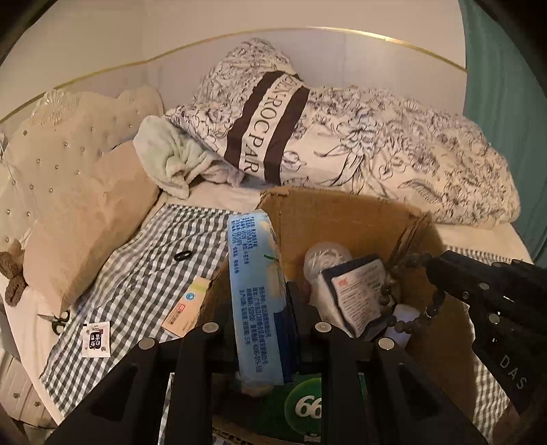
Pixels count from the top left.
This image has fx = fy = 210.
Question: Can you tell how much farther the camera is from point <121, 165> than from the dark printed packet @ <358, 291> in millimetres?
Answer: I'd say 268 mm.

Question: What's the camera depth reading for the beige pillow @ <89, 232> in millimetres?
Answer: It's roughly 318 mm from the lens.

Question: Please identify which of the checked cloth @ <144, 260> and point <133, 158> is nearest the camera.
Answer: The closer one is the checked cloth @ <144, 260>.

